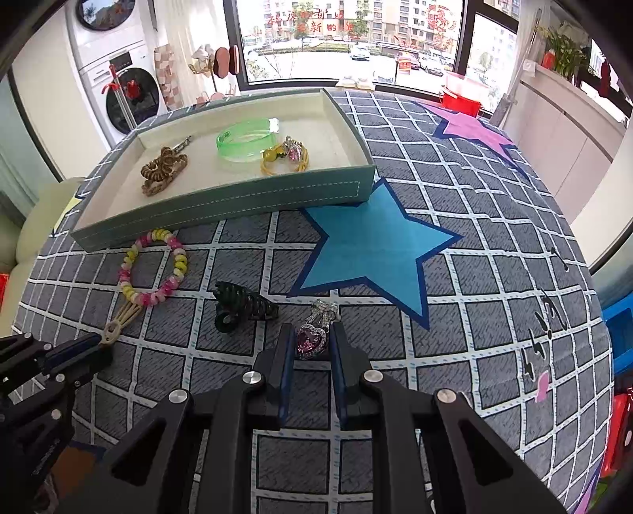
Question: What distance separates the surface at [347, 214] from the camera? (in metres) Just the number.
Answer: 0.182

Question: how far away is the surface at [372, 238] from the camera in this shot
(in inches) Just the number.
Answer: 6.7

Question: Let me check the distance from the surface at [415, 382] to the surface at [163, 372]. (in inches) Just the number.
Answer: 5.9

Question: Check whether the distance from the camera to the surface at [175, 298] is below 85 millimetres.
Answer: Nope.

